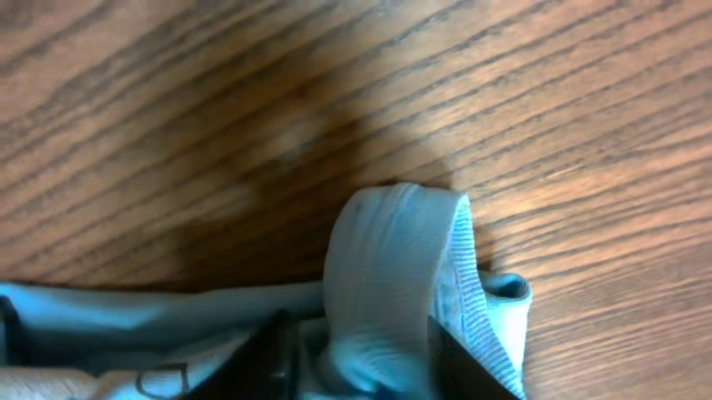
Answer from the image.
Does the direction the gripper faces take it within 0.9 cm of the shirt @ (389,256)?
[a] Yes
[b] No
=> b
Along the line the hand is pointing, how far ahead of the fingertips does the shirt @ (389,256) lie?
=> 0.8 cm.
